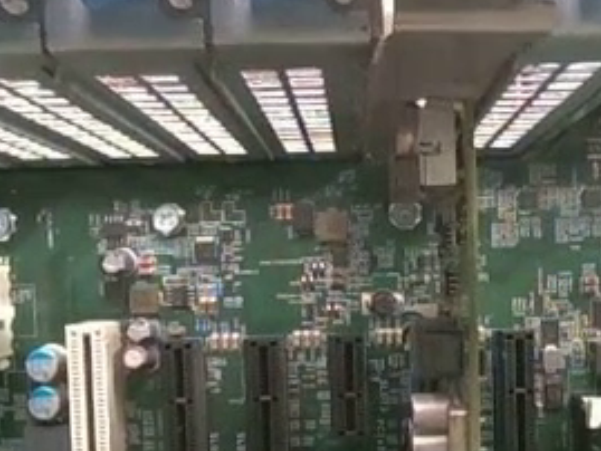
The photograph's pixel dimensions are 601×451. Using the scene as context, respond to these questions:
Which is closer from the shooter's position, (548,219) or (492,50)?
(492,50)

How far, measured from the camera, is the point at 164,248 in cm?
22.3

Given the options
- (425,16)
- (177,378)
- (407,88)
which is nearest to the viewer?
(425,16)

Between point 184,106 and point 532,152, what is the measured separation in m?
0.102

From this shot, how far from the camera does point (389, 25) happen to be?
0.362ft

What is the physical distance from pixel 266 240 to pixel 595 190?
0.083 meters

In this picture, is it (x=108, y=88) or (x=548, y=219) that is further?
(x=548, y=219)

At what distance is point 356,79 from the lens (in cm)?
13.5

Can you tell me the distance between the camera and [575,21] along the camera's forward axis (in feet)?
0.367

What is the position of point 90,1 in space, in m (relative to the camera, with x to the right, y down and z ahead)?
(-0.025, -0.027, 0.112)

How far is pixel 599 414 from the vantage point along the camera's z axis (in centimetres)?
19.5

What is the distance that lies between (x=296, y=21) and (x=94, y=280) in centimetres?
12.8

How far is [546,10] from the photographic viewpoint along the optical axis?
111 millimetres

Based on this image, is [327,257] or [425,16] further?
[327,257]

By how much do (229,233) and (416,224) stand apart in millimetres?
47

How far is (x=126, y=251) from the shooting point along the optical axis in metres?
0.223

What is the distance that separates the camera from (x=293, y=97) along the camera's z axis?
0.482 ft

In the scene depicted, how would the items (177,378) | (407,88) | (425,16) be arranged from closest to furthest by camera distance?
1. (425,16)
2. (407,88)
3. (177,378)

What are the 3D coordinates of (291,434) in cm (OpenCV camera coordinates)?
(-0.2, 5.2, 21.8)

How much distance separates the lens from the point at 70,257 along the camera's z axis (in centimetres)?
22.5

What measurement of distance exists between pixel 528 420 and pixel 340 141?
8.2cm

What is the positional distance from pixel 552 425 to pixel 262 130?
105mm

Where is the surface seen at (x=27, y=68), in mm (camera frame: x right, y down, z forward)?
(-36, -21, 124)
